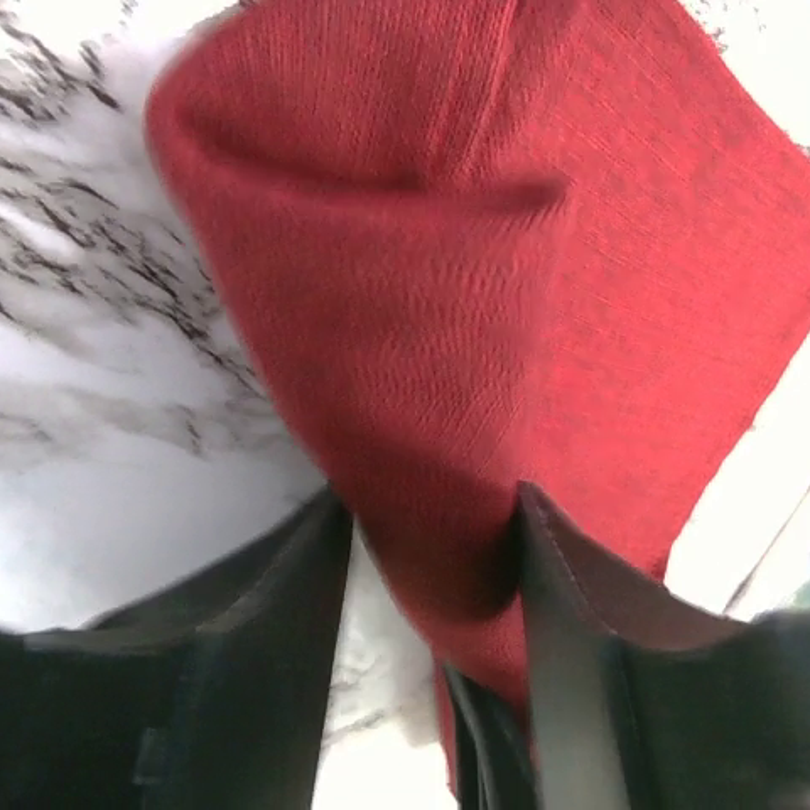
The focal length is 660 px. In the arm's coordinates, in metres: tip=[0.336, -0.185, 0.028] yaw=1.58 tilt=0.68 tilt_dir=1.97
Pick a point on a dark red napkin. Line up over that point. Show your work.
Dark red napkin: pixel (461, 198)
Going straight down, the gripper lands at: (431, 496)
Error right in the image ≈ 0.014 m
Error up in the image ≈ 0.064 m
Image right, in the arm's axes = (cos(yaw), sin(yaw)) = (cos(1.58), sin(1.58)) = (-0.009, 1.000)
Image up, in the arm's axes = (-sin(yaw), cos(yaw)) = (-1.000, -0.009)
Move = error right × image right + error up × image up = 0.014 × (-0.009, 1.000) + 0.064 × (-1.000, -0.009) = (-0.064, 0.013) m
New position = tip + move = (0.336, -0.185) + (-0.064, 0.013) = (0.272, -0.172) m
Distance to move = √((-0.064)² + 0.013²) = 0.065 m
Lined up to begin with (within 0.02 m)? 0.065 ≥ 0.02, so no
